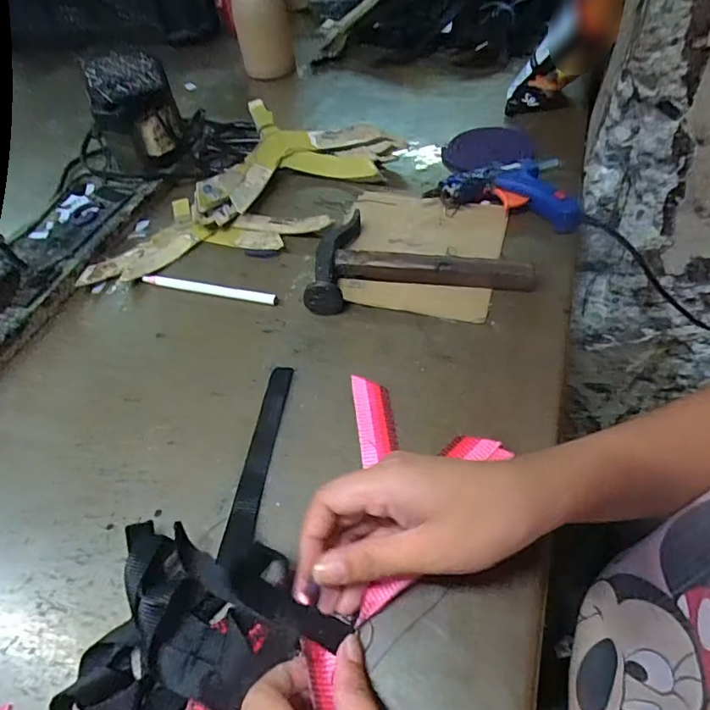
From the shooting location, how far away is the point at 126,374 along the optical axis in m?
0.408

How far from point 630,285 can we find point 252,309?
14.87 inches

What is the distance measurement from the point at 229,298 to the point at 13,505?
0.738 feet

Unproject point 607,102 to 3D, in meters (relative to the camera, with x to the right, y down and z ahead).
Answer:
(0.227, -0.228, 0.442)

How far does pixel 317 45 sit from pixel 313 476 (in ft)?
2.499

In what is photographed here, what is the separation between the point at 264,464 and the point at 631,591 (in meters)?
0.254

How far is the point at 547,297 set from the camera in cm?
41.0

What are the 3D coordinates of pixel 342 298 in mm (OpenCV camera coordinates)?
(-11, -49, 428)

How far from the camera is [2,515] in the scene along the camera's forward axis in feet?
1.098

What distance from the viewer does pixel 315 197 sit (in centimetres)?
54.3

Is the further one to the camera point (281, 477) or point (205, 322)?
point (205, 322)

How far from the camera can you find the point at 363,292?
436 mm

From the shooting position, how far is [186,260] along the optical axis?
49.7cm

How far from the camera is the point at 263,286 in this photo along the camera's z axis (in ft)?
1.483

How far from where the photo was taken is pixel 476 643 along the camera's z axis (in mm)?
263

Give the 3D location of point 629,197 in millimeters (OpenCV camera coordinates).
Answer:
(265, -152, 474)

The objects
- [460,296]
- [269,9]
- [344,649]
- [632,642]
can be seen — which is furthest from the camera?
[269,9]

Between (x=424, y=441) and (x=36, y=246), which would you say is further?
(x=36, y=246)

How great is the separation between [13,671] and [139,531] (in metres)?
0.094

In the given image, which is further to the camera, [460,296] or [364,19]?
[364,19]

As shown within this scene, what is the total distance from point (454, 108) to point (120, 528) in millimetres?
653

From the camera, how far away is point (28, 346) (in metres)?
0.434

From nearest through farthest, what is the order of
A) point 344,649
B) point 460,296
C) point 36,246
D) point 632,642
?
point 344,649 → point 632,642 → point 460,296 → point 36,246
